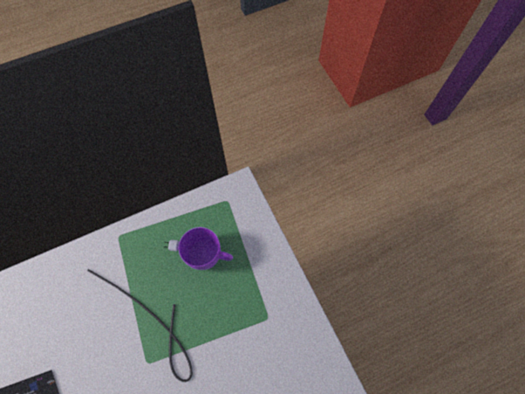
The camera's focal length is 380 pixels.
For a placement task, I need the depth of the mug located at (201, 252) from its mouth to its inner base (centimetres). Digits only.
7.8

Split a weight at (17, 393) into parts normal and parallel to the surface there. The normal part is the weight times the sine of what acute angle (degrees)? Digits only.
44

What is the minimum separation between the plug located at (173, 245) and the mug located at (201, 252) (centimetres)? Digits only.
2.4

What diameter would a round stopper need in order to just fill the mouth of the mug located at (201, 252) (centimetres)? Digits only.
9.7

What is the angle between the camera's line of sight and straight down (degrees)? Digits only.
23

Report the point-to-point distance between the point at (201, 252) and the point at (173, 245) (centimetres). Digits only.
7.7

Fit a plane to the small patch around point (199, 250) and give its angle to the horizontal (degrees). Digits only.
0

